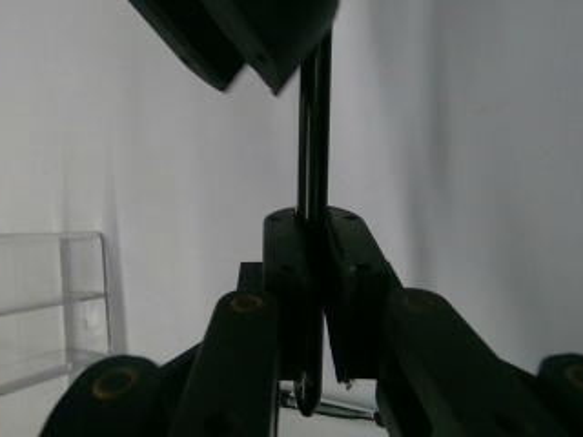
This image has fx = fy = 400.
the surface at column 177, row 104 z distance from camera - 9 inches
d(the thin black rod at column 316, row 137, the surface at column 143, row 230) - 7 inches
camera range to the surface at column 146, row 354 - 9 inches
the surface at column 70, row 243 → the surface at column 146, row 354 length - 3 inches
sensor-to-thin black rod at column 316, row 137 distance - 4 inches
